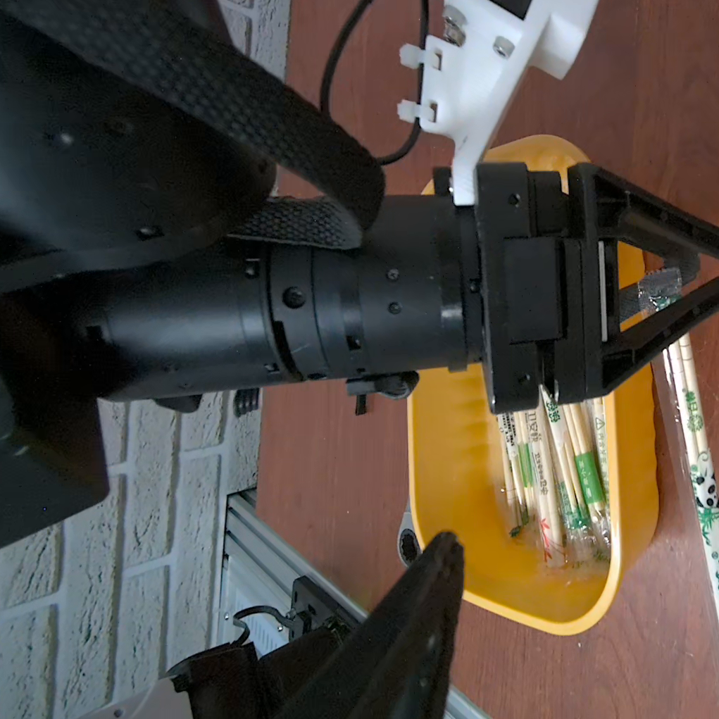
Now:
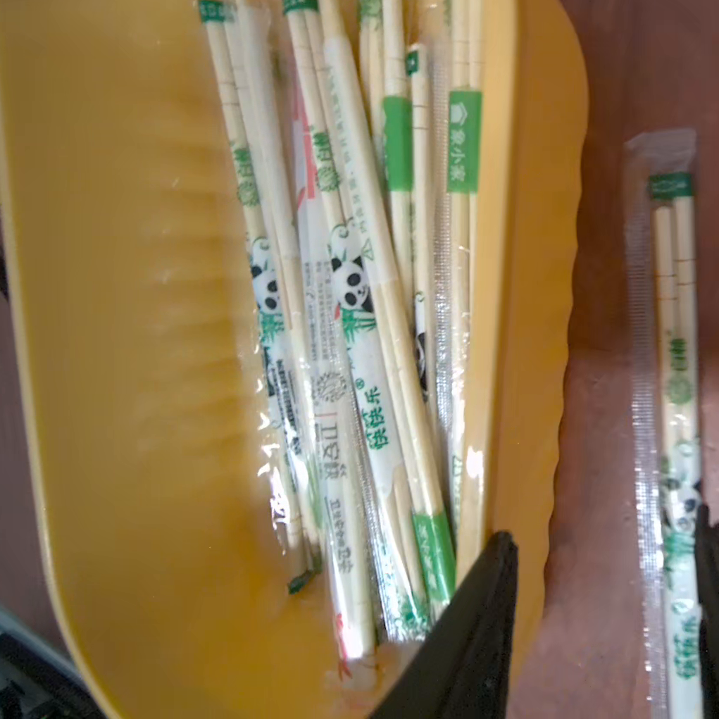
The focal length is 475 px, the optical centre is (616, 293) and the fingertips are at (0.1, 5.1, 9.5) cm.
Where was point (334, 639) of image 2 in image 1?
[541, 544]
